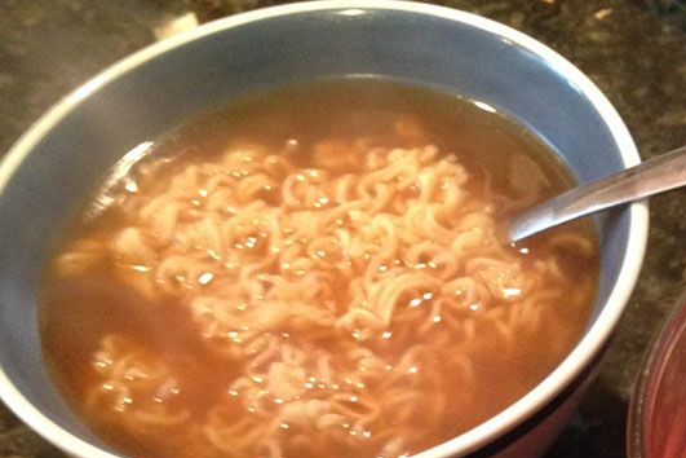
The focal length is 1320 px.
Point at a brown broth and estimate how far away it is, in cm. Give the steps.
Location: (217, 370)
Edge pixels: (47, 359), (570, 184)
Span in pixels = sqrt((570 - 47)^2 + (359 - 184)^2) = 552 px
Real span: about 13.0 cm
Distance = focal length * real span / span in pixels = 1320 * 13.0 / 552 = 31.1 cm
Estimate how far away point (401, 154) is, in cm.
34.4
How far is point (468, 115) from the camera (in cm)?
34.7
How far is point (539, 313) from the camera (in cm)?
30.0
